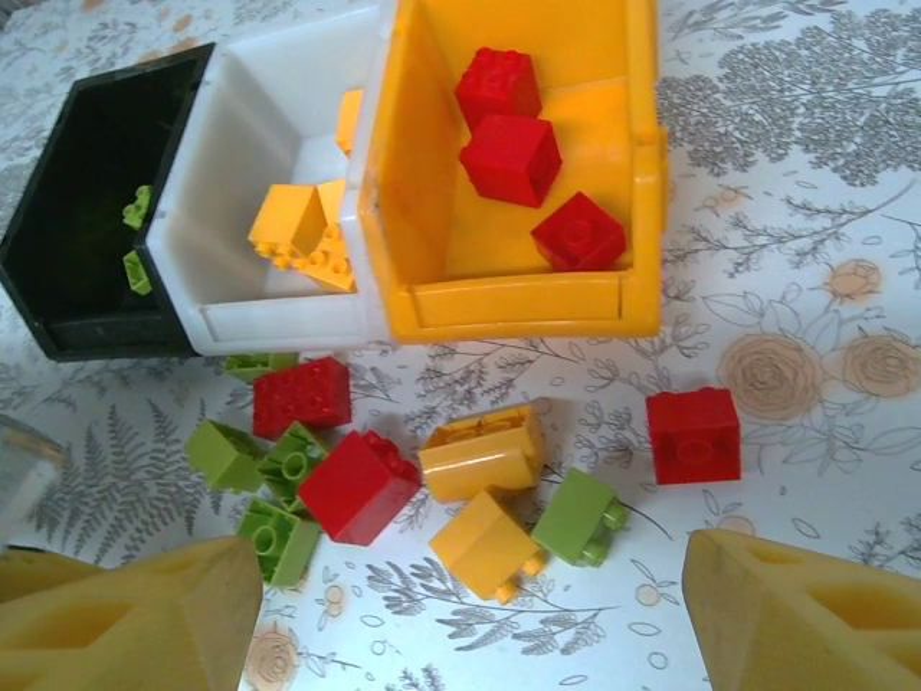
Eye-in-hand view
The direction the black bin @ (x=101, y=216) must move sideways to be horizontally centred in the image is right.
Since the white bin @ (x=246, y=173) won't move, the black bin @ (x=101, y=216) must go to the right in the image to meet it.
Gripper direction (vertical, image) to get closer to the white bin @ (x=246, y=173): up.
